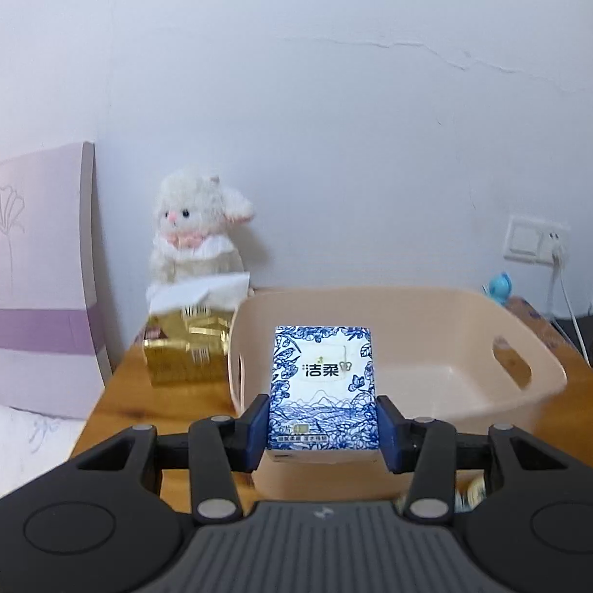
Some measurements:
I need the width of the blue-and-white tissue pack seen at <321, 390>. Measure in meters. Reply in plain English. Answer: To grasp the blue-and-white tissue pack seen at <321, 390>, the gripper must open about 0.044 meters.
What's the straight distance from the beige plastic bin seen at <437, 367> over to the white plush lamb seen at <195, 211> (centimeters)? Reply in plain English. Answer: The vector from the beige plastic bin seen at <437, 367> to the white plush lamb seen at <195, 211> has a length of 40.9 centimeters.
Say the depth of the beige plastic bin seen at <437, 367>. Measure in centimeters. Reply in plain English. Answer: The z-distance from the camera to the beige plastic bin seen at <437, 367> is 47.2 centimeters.
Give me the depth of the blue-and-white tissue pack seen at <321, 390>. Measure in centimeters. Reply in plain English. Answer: The z-distance from the camera to the blue-and-white tissue pack seen at <321, 390> is 15.1 centimeters.
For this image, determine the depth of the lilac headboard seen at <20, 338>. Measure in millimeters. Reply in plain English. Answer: The distance between the lens and the lilac headboard seen at <20, 338> is 548 millimeters.
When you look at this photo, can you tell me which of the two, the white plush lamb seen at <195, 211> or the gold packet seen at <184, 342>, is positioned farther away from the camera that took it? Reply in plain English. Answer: Between the white plush lamb seen at <195, 211> and the gold packet seen at <184, 342>, the greater distance from the camera belongs to the white plush lamb.
